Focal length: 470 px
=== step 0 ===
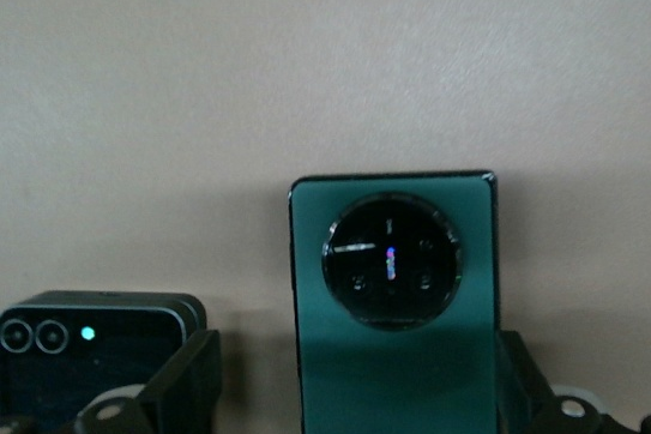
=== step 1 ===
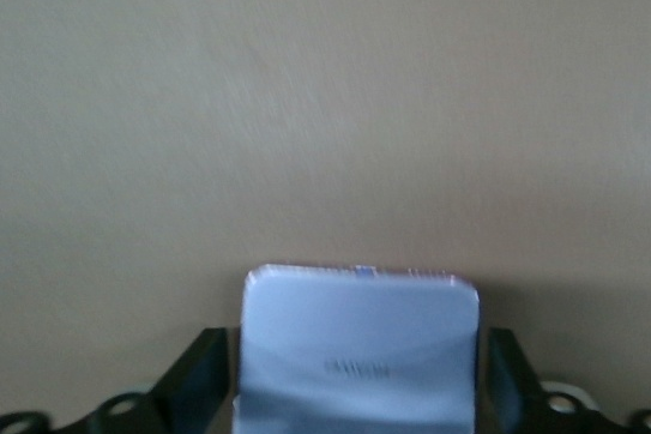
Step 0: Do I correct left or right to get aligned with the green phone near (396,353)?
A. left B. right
B
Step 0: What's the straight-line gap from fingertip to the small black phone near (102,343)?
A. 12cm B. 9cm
B
